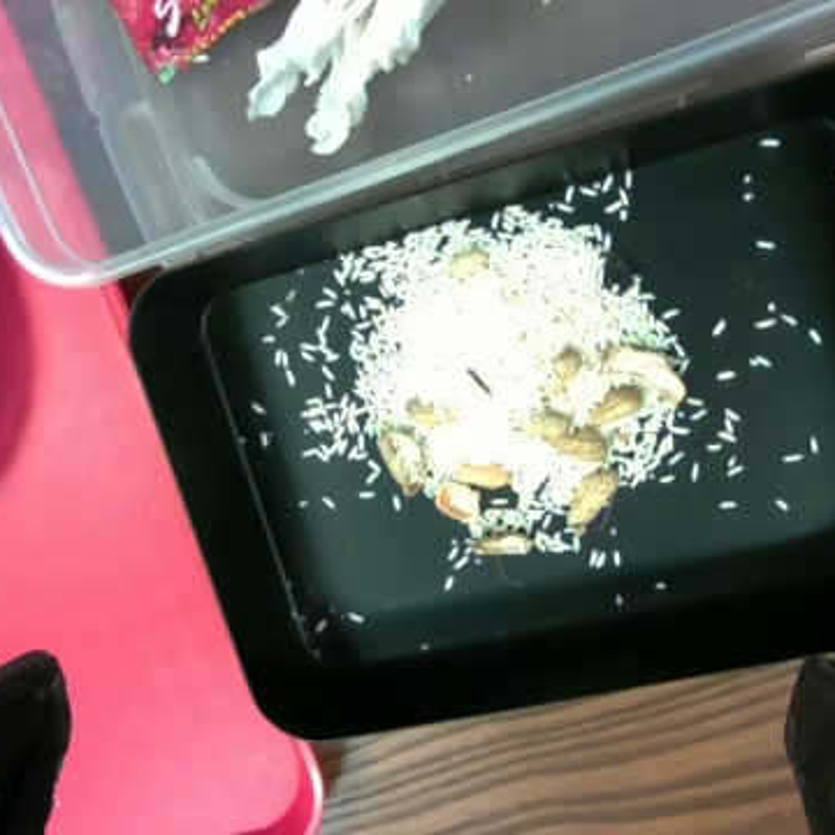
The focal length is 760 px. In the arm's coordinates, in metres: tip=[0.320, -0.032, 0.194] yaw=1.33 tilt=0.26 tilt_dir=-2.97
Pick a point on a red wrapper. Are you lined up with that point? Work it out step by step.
Red wrapper: pixel (172, 33)
Spot straight below the gripper: (485, 413)
Error right in the picture ≈ -0.111 m
Error up in the picture ≈ 0.136 m
Picture right, in the arm's axes = (cos(yaw), sin(yaw)) = (cos(1.33), sin(1.33)) = (0.238, 0.971)
Picture up, in the arm's axes = (-sin(yaw), cos(yaw)) = (-0.971, 0.238)
Move = error right · picture right + error up · picture up = -0.111 · (0.238, 0.971) + 0.136 · (-0.971, 0.238) = (-0.158, -0.075) m
Goal = tip + move = (0.320, -0.032) + (-0.158, -0.075) = (0.162, -0.107) m
Distance to move = √((-0.158)² + (-0.075)²) = 0.175 m
Lined up (within 0.02 m)? 0.175 ≥ 0.02, so no
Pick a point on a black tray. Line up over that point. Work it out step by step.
Black tray: pixel (754, 583)
Spot straight below the gripper: (485, 413)
Error right in the picture ≈ 0.105 m
Error up in the picture ≈ -0.065 m
Picture right, in the arm's axes = (cos(yaw), sin(yaw)) = (cos(1.33), sin(1.33)) = (0.238, 0.971)
Picture up, in the arm's axes = (-sin(yaw), cos(yaw)) = (-0.971, 0.238)
Move = error right · picture right + error up · picture up = 0.105 · (0.238, 0.971) + (-0.065) · (-0.971, 0.238) = (0.088, 0.086) m
Goal = tip + move = (0.320, -0.032) + (0.088, 0.086) = (0.408, 0.054) m
Distance to move = √(0.088² + 0.086²) = 0.123 m
Lined up before the move (within 0.02 m)? 0.123 ≥ 0.02, so no
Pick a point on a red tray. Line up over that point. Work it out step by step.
Red tray: pixel (49, 564)
Spot straight below the gripper: (485, 413)
Error right in the picture ≈ -0.191 m
Error up in the picture ≈ -0.075 m
Picture right, in the arm's axes = (cos(yaw), sin(yaw)) = (cos(1.33), sin(1.33)) = (0.238, 0.971)
Picture up, in the arm's axes = (-sin(yaw), cos(yaw)) = (-0.971, 0.238)
Move = error right · picture right + error up · picture up = -0.191 · (0.238, 0.971) + (-0.075) · (-0.971, 0.238) = (0.027, -0.203) m
Goal = tip + move = (0.320, -0.032) + (0.027, -0.203) = (0.347, -0.235) m
Distance to move = √(0.027² + (-0.203)²) = 0.205 m
Lined up before the move (within 0.02 m)? 0.205 ≥ 0.02, so no
